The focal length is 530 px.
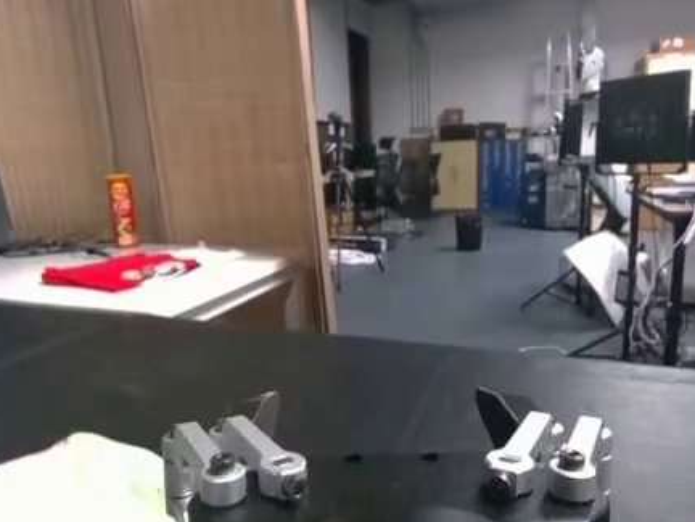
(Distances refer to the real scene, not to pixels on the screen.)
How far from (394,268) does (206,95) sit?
10.548 ft

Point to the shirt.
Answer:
[47,497]

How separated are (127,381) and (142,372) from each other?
0.025 m

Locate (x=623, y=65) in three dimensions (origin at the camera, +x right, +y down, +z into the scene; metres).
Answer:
(3.378, -2.385, 6.471)

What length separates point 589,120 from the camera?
269.0 cm

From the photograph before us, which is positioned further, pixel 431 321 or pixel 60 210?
pixel 431 321

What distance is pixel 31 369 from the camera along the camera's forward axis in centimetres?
63.1

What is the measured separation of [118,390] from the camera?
1.840ft

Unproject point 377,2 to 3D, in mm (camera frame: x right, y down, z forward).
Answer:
(408, -3509, 7301)

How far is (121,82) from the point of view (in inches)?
72.52

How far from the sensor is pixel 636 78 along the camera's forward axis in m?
1.923

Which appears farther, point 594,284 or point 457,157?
point 457,157

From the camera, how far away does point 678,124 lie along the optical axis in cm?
183.8

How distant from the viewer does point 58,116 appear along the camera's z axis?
192.6 centimetres

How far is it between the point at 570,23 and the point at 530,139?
4.761 ft

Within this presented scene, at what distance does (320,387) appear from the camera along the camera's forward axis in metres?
0.540

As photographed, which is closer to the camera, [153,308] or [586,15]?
[153,308]

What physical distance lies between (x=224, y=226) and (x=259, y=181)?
0.606 feet
